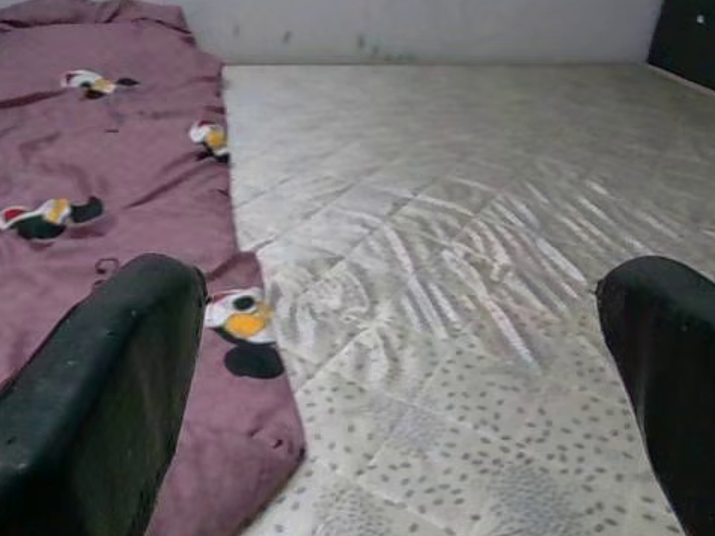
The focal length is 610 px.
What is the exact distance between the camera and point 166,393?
0.09 metres

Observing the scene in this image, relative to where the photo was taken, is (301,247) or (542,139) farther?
(542,139)

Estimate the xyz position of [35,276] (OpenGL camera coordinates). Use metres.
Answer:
(-0.343, -0.008, -0.653)

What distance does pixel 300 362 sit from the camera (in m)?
0.61

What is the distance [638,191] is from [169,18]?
1.02 meters

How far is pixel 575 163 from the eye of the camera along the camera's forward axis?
1.08 meters

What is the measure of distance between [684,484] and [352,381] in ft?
1.71

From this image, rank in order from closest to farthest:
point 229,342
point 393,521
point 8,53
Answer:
1. point 393,521
2. point 229,342
3. point 8,53

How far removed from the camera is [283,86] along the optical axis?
1.33 meters

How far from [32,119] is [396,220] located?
62.5 cm

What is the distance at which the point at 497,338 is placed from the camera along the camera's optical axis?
661 mm

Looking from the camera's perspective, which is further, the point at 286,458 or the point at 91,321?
the point at 286,458

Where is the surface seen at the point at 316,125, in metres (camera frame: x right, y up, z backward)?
(-0.077, 0.270, -1.149)

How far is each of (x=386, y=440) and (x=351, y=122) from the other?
77.2cm

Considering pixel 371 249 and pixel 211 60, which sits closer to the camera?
pixel 371 249

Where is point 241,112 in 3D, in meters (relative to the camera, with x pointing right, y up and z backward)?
(-0.226, 0.305, -1.183)

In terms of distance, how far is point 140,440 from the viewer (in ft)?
0.25

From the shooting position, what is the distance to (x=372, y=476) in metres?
0.51

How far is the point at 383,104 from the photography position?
1.28 metres

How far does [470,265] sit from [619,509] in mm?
350

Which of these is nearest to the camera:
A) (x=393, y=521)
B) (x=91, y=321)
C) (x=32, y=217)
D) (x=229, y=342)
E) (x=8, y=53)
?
(x=91, y=321)

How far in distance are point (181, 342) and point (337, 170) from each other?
913 mm

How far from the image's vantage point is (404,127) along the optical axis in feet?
3.85
